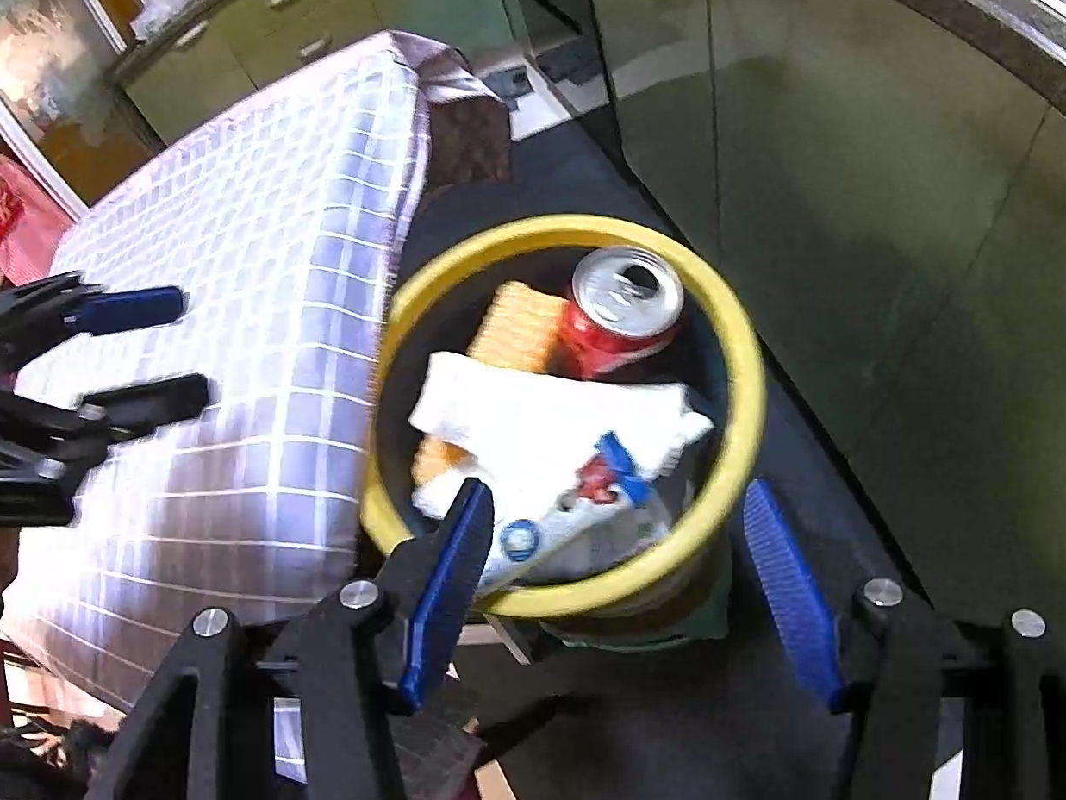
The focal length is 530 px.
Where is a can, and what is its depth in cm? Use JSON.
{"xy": [624, 308], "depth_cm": 26.7}
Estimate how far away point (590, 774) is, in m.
0.665
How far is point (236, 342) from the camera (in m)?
0.262
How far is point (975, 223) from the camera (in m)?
0.314
